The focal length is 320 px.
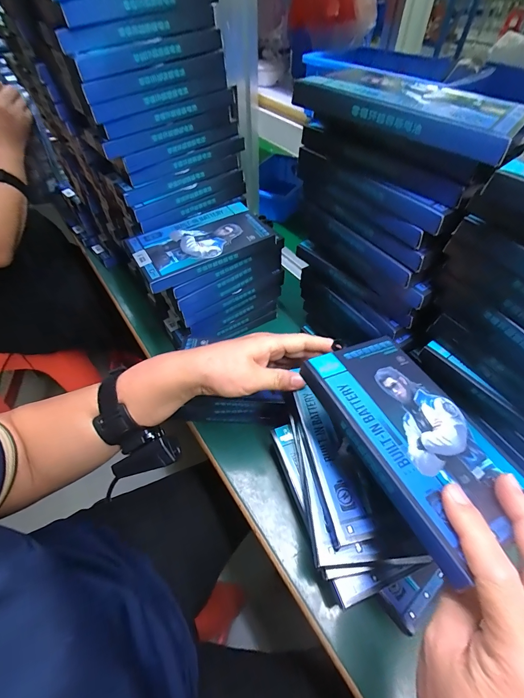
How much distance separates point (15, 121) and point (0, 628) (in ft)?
2.41

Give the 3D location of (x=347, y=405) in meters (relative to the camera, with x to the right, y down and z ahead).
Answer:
(0.063, 0.042, 0.233)

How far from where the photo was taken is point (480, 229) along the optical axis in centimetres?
23.3

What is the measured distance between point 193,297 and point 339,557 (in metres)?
0.31

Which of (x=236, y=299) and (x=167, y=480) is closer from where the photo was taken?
(x=236, y=299)

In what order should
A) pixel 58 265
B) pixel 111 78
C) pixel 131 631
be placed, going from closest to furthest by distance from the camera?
pixel 131 631, pixel 111 78, pixel 58 265

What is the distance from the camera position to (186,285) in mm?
380

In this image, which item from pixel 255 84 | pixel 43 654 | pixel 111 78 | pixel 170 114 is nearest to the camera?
pixel 43 654

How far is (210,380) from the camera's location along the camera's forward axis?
11.75 inches

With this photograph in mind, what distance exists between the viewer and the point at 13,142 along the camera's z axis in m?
0.60

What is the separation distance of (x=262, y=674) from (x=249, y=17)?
91.7 centimetres

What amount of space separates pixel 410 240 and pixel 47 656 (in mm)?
378

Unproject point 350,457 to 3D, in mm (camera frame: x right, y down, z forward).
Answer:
(79, 97, 280)

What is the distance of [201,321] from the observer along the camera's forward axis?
1.424ft

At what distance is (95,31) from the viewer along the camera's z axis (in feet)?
0.98

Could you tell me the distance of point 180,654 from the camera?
33.9 cm

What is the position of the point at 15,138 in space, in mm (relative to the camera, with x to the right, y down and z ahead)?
(-449, -384, 592)

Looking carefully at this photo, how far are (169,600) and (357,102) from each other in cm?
55.1

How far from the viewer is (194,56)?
35.4cm

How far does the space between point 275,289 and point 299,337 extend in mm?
187

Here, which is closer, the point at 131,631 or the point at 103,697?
the point at 103,697

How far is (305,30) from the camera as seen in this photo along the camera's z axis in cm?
56.3

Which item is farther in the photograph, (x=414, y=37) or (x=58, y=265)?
(x=58, y=265)
